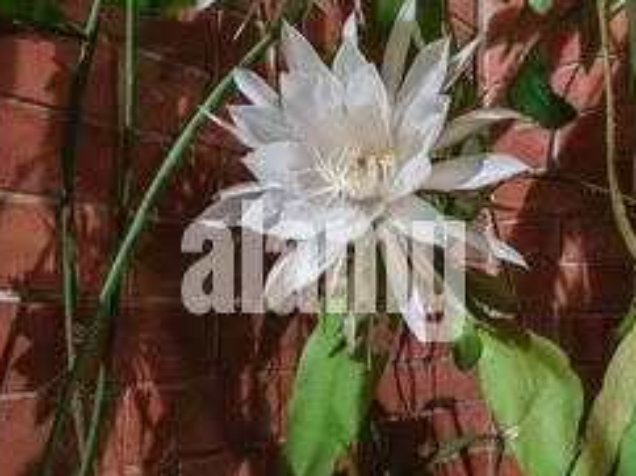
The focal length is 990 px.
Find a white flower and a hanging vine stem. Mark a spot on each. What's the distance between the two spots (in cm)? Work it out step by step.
White flower: pixel (361, 172), depth ≈ 50.2 cm
Hanging vine stem: pixel (67, 419), depth ≈ 49.2 cm
Offset in the image plane ≈ 19.3 cm
Depth offset = 50.2 − 49.2 = 1.0 cm
Distance = √(offset in the image plane² + depth offset²) = √(19.3² + 1.0²) = 19.3 cm
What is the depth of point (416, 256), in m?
0.503
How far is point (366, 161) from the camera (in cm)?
50.7
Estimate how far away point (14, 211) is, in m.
0.659
